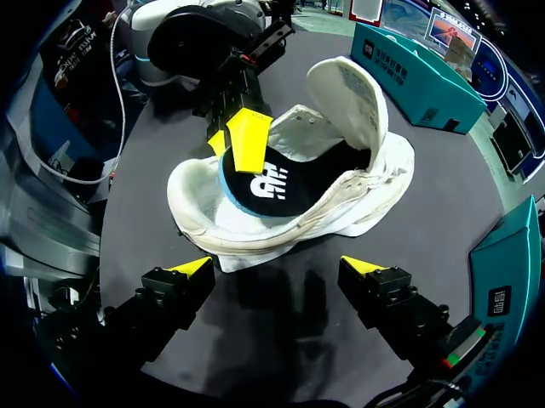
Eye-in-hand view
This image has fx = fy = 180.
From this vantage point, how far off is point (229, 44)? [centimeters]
Approximately 10.7 centimeters.
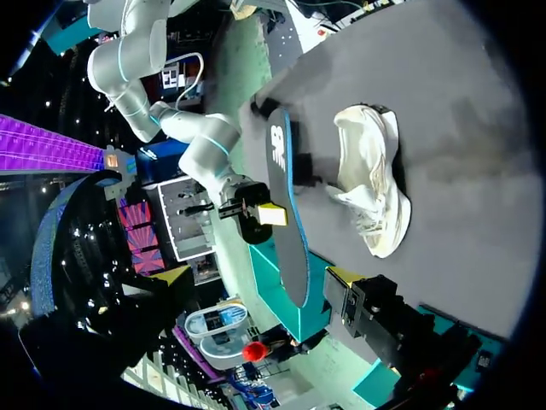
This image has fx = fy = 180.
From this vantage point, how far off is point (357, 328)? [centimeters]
Approximately 6.1 centimeters.
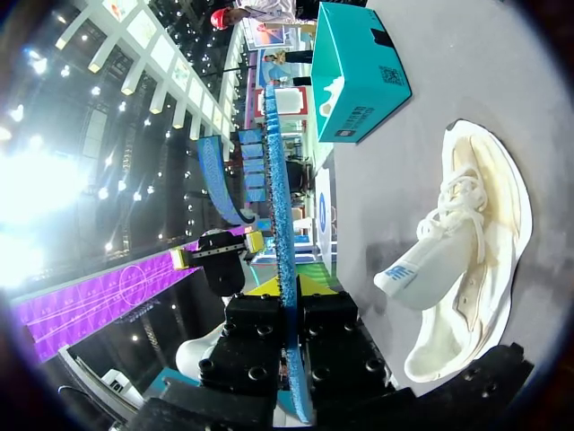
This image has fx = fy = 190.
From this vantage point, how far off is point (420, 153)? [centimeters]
Approximately 27.7 centimeters.
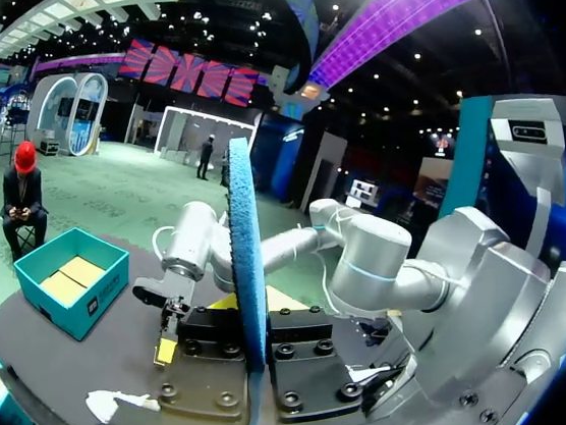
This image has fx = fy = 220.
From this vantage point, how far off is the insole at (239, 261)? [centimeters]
Approximately 6.5 centimeters.
